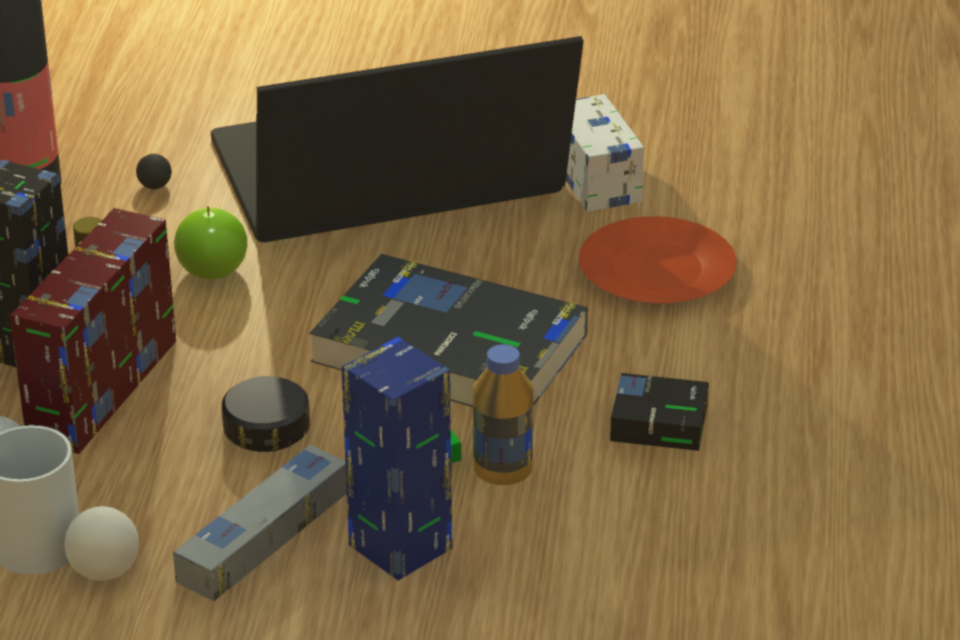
Which of these is closer to the viewer: the box @ (x=260, y=523) or the laptop @ (x=404, y=140)?
Answer:
The box
Which of these is closer to the viewer: the point at (x=16, y=293) or the point at (x=544, y=7)?
Answer:
The point at (x=16, y=293)
Which of these is closer to the viewer: the point at (x=766, y=519) or the point at (x=476, y=29)?
Answer:
The point at (x=766, y=519)
Estimate how far from the lens the bottle @ (x=503, y=419) is.
Answer:
2.43 m
